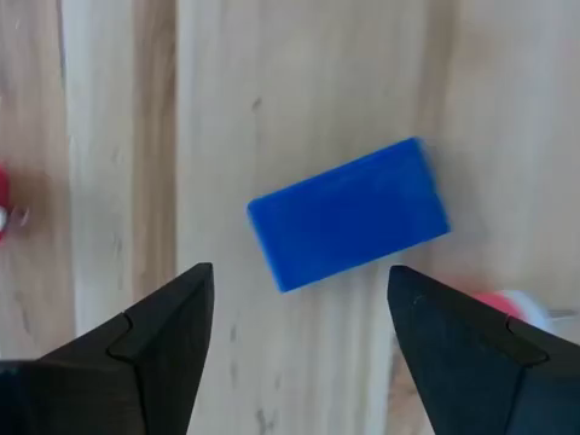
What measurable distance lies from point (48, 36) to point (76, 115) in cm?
3.1

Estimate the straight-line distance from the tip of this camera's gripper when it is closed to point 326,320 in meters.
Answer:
0.06

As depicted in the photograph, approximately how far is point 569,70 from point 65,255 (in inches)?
8.01

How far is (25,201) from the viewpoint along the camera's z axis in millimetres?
153

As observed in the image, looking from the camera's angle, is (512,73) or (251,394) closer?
(512,73)

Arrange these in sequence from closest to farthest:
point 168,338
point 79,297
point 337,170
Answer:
point 168,338, point 337,170, point 79,297

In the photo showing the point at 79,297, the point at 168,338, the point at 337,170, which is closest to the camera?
the point at 168,338

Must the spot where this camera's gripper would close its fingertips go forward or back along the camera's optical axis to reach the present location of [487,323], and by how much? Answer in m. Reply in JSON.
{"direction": "back", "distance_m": 0.037}

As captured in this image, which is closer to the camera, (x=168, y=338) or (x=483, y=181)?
(x=168, y=338)

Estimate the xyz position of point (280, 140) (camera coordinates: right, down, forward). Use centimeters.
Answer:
(-0.4, -2.9, 14.8)

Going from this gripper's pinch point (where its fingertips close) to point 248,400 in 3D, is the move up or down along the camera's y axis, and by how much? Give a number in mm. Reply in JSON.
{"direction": "down", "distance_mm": 58}

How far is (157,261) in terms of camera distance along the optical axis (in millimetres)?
156

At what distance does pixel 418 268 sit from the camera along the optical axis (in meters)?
0.15

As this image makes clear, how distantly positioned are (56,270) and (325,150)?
12.1 centimetres

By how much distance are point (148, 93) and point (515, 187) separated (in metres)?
0.14

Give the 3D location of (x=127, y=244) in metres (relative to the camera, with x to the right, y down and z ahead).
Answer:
(-0.066, 0.011, 0.155)

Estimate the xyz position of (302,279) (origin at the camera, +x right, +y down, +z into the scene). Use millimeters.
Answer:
(4, 22, 138)

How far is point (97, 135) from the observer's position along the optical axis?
0.15m

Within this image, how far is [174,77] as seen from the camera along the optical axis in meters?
0.14

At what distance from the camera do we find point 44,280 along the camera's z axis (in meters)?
0.16

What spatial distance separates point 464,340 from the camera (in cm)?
7.3

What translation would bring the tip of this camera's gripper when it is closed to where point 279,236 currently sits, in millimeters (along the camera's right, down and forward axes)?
(-7, -13, 27)

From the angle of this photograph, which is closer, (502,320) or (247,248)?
(502,320)

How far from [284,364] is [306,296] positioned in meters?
0.03

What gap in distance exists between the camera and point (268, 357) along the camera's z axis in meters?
0.16

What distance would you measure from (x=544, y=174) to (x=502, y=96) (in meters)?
0.03

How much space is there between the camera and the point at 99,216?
0.15 m
